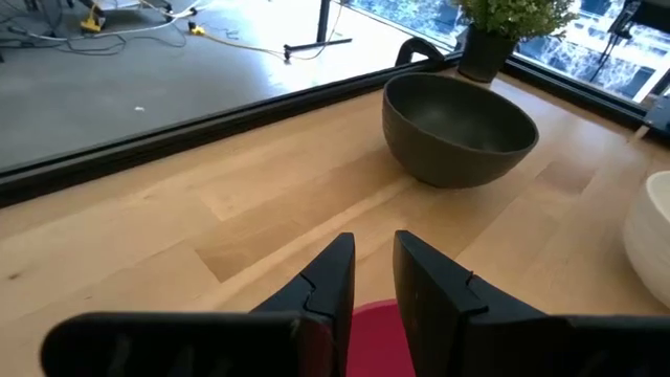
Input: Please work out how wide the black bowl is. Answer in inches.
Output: 5.0 inches
